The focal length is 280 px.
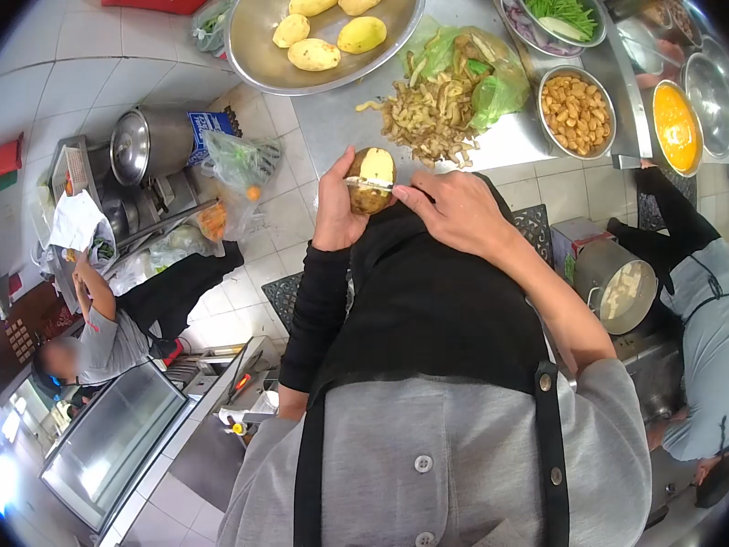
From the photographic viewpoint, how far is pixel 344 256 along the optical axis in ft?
1.244

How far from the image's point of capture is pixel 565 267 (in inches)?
44.15

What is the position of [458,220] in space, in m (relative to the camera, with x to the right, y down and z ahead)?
(0.102, -0.058, 0.291)

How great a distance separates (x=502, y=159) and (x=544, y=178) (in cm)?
99.7

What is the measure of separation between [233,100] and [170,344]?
137.6cm

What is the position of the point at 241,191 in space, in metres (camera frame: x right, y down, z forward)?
(-0.655, -0.441, 1.353)

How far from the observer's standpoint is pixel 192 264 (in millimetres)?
1229

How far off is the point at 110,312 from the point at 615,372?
4.118 feet

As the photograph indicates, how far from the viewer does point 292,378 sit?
374mm

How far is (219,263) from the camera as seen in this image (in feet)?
5.042

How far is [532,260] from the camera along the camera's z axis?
29.8 cm

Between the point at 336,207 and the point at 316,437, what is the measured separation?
10.15 inches

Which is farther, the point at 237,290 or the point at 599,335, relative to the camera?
the point at 237,290

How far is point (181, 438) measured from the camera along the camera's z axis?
1.092 metres

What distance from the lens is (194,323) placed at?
86.23 inches

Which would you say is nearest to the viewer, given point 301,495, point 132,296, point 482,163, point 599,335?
point 301,495

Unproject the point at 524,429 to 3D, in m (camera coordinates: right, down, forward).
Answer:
(0.117, 0.112, 0.155)

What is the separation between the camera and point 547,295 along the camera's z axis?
29.5cm

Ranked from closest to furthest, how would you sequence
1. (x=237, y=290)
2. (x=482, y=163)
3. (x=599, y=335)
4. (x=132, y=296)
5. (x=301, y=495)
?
(x=301, y=495), (x=599, y=335), (x=482, y=163), (x=132, y=296), (x=237, y=290)

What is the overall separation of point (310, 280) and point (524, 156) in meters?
0.457

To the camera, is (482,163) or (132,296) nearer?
(482,163)

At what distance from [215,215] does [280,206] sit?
43.5cm

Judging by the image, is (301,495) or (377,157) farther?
(377,157)
